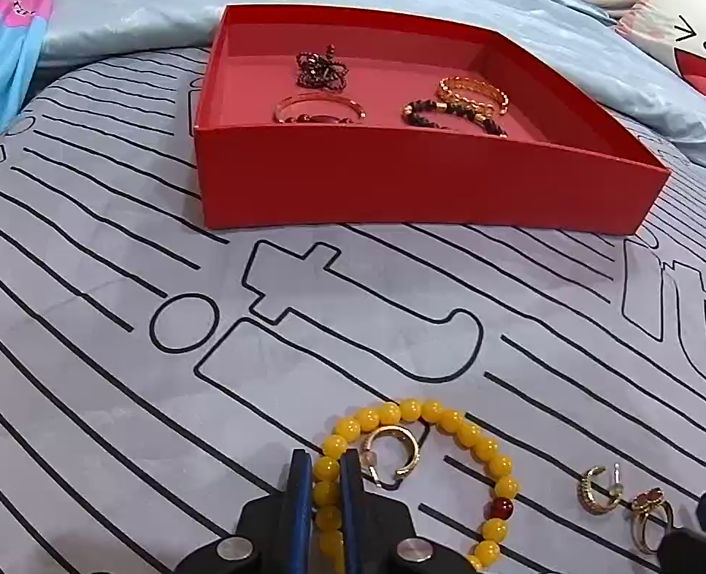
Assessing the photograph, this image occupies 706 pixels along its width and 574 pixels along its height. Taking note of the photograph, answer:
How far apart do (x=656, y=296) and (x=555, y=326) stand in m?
0.085

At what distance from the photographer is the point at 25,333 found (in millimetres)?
135

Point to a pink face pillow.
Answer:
[696,44]

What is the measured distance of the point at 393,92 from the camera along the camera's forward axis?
311mm

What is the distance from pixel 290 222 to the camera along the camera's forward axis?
0.617ft

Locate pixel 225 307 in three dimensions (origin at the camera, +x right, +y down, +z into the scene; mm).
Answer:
(-46, 7, 157)

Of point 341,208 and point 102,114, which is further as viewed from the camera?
point 102,114

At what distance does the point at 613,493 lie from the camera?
127 millimetres

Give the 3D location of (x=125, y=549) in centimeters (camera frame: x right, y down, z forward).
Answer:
(-6.2, 7.0, 9.6)

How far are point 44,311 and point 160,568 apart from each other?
0.352ft

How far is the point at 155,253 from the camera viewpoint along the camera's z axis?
0.171 meters

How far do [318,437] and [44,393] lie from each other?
0.094m

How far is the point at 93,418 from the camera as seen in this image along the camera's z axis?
120 millimetres

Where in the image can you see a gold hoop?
(393, 450)

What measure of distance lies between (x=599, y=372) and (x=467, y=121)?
0.661 feet

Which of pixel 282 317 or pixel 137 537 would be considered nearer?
pixel 137 537

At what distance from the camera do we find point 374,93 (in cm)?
30.4

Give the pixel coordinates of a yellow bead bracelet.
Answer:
[427, 416]

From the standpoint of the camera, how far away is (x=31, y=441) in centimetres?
10.9

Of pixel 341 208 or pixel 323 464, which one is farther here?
pixel 341 208
